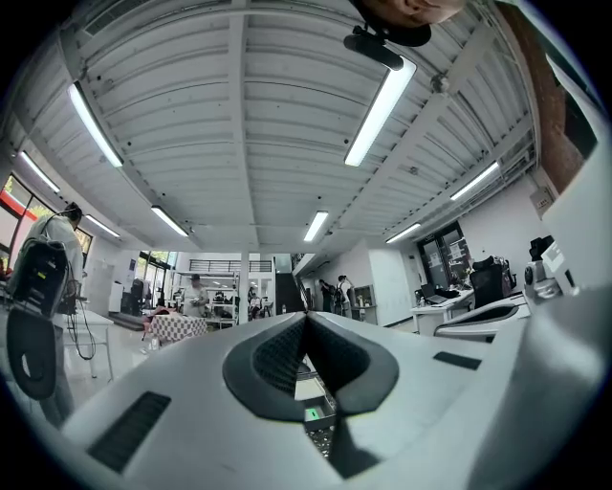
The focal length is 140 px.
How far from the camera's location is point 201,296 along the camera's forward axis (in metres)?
2.59

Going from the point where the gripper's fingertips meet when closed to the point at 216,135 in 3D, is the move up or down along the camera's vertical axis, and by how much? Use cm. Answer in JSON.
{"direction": "up", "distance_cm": 133.4}

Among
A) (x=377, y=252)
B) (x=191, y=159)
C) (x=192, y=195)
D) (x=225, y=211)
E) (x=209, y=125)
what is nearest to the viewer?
(x=209, y=125)

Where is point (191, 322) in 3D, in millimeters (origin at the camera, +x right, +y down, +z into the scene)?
(-1921, 1349, 1903)

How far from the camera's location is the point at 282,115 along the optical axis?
124.1cm

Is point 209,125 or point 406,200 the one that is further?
point 406,200

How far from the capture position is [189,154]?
1447 mm

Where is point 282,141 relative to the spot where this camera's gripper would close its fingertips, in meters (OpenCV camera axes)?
(-0.277, -1.306, 1.435)

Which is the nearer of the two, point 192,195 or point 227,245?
point 192,195

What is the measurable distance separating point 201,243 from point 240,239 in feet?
4.43

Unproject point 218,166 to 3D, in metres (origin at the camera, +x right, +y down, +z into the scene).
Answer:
(-1.229, -1.103, 1.740)

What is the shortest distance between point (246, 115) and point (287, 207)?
181.3 cm

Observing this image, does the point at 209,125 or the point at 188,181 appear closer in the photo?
the point at 209,125

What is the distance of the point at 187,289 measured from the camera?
8.301 ft

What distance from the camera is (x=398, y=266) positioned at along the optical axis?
13.846 ft

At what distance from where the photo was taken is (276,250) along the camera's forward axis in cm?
452.3

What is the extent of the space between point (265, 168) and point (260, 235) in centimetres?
232.7

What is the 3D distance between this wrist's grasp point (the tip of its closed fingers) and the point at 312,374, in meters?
0.98

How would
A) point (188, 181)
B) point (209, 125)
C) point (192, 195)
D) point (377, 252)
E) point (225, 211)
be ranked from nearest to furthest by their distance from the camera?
point (209, 125), point (188, 181), point (192, 195), point (225, 211), point (377, 252)

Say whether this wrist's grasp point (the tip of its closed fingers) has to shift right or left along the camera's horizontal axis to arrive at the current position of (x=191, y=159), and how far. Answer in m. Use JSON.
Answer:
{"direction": "left", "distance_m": 1.568}

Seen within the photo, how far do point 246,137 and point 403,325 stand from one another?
5.10 m

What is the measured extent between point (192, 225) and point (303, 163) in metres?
3.01

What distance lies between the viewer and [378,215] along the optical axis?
3.37 meters

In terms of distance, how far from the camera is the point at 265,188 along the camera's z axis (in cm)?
229.2

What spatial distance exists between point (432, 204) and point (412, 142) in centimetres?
222.4

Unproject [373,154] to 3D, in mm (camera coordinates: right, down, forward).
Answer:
(987, -1271, 1763)

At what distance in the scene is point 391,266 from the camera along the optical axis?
4.16m
